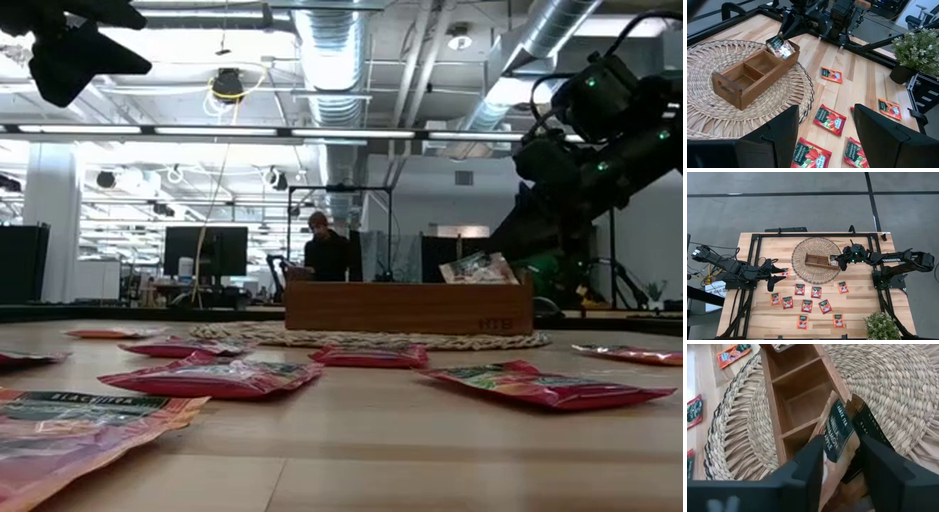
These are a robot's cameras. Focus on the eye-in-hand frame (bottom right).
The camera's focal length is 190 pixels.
The TCP reaches the pale beige sachet located at <835, 439> after a tool-frame translation of 4 mm left, 3 mm up and 5 mm back.
